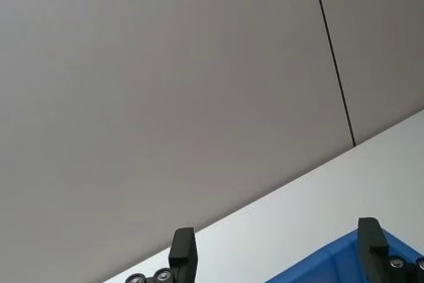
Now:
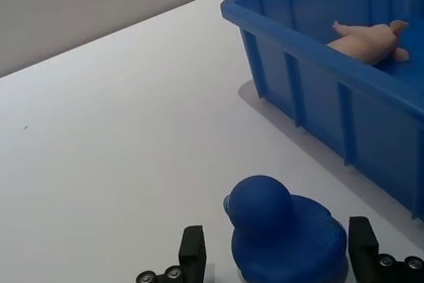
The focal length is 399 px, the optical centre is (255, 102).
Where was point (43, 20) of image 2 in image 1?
[70, 269]
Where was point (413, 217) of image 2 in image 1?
out of view
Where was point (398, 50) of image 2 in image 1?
out of view
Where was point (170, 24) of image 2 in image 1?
hidden
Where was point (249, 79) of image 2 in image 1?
out of view
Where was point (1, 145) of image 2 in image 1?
out of view
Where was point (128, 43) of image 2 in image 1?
out of view
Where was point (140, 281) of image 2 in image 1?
on the gripper
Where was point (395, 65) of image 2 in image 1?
out of view
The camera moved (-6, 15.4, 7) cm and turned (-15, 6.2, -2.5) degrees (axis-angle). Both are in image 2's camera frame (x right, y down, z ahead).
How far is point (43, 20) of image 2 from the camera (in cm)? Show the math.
In image 1: (70, 269)
Lens distortion: small
Corrected for the turn = (70, 269) rotated by (15, -6.2, 2.5) degrees = (25, 153)
Shift in y = 153 − 20 = 133 px
Pixels from centre = 153 − 102 = 51 px
Depth = (focal length × move down − pixels from centre × move ahead) ÷ shift = (399 × 15.4 − 51 × 7) ÷ 133 = (6144.6 − 357) ÷ 133 = 5787.6 ÷ 133 = 43.5 cm
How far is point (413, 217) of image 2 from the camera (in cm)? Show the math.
In image 1: out of view, so can't triangulate
Estimated depth ≈ 18.0 cm
